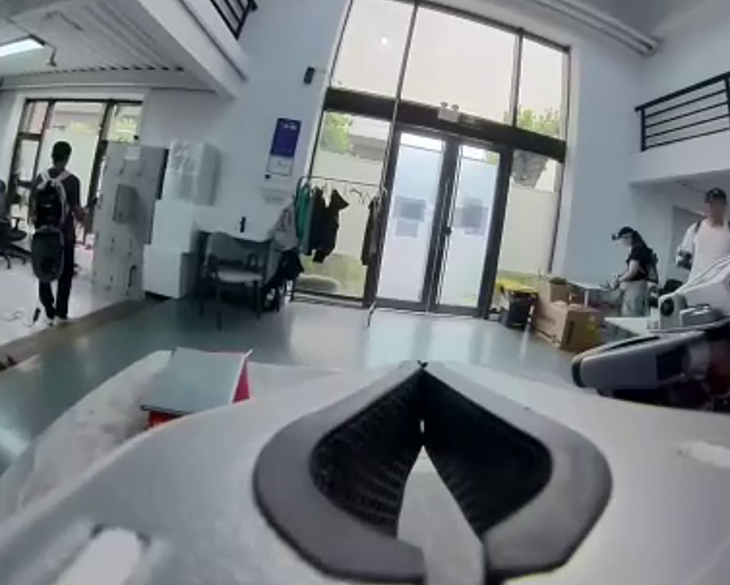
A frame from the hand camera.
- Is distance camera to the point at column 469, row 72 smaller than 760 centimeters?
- Yes.
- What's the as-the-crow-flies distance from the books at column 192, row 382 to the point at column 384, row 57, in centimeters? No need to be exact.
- 407 centimeters.
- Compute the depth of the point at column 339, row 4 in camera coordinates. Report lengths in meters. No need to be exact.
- 2.62 meters.
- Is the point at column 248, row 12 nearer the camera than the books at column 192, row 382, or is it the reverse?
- The books at column 192, row 382.
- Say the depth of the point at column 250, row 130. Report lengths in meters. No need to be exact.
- 3.02 meters.
